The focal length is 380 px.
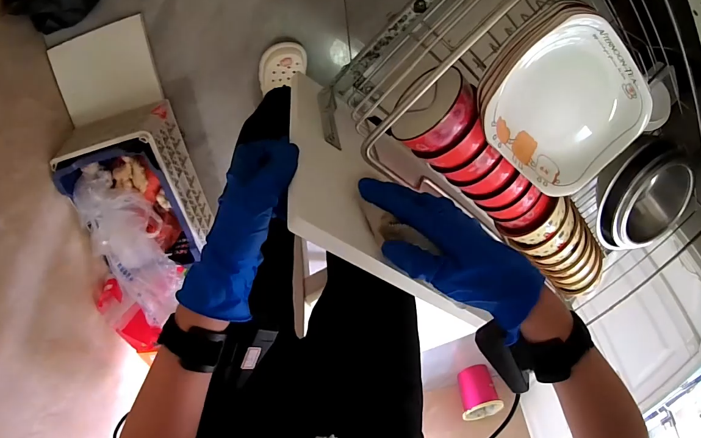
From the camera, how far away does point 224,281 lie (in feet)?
0.841

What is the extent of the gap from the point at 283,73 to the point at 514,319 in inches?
28.72

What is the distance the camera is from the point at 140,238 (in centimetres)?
83.3

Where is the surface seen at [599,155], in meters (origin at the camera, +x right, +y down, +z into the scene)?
(0.296, -0.079, 0.370)

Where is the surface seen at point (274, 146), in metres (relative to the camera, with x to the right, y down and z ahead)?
(-0.065, -0.064, 0.318)

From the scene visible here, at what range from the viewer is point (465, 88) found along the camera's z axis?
0.379 metres

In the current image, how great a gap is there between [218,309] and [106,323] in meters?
0.851

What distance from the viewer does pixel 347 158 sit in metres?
0.366

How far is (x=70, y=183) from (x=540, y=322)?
3.184 ft

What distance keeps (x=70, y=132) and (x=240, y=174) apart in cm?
82.9

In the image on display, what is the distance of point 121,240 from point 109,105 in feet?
1.152

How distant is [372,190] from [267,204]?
93 millimetres

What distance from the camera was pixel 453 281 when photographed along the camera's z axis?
0.830 feet

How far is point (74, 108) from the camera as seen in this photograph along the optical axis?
80.6cm

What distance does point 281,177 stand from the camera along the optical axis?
10.84 inches

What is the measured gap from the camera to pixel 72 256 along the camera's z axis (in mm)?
756

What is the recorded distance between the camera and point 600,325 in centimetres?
128.9

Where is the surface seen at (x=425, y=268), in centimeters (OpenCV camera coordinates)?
(5.4, 3.4, 26.3)
